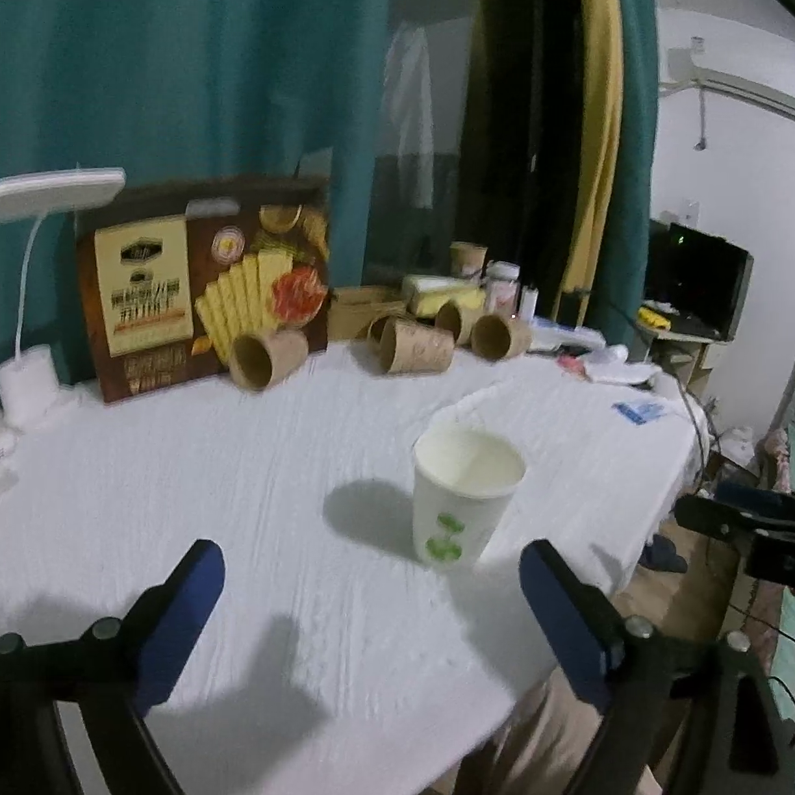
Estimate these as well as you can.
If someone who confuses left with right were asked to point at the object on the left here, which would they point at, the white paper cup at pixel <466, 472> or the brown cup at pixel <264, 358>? the white paper cup
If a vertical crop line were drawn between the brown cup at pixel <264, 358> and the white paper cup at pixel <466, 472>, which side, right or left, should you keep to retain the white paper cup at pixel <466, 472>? right
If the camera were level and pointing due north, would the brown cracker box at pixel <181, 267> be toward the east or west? west
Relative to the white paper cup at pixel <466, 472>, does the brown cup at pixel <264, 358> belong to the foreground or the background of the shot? the background
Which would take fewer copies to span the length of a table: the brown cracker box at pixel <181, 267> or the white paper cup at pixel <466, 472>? the brown cracker box
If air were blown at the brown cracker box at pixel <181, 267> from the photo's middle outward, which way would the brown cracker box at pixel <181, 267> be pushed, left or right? left
